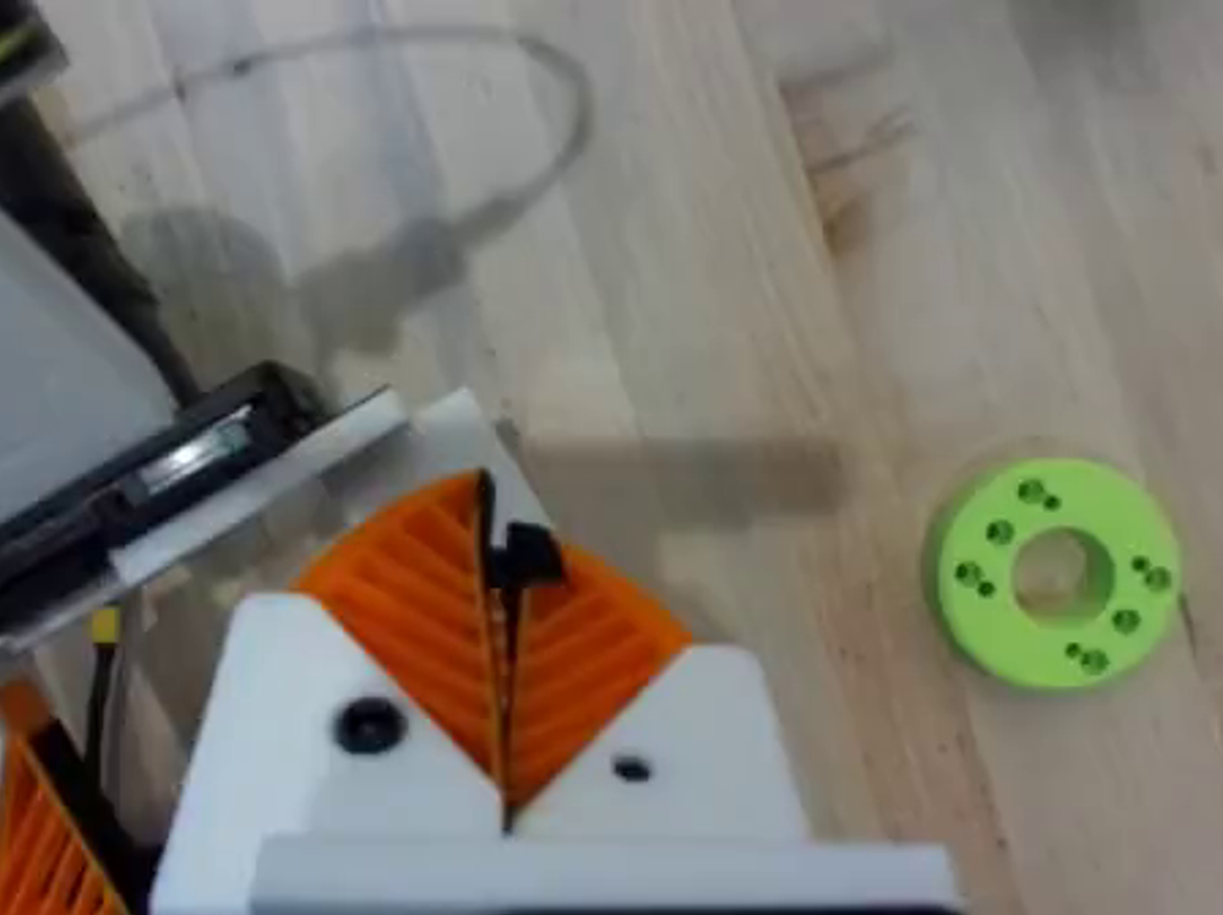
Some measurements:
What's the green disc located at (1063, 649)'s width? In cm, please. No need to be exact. Approximately 9 cm
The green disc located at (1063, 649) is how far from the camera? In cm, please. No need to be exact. Approximately 37 cm
